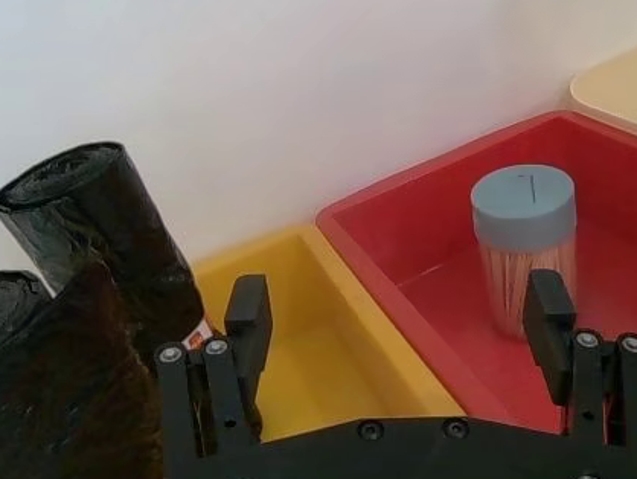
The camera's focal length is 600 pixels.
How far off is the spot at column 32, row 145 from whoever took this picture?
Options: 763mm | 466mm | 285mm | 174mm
285mm
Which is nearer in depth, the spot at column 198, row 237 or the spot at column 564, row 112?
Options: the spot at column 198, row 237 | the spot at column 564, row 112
the spot at column 198, row 237
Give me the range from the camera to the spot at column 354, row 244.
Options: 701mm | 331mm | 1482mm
331mm
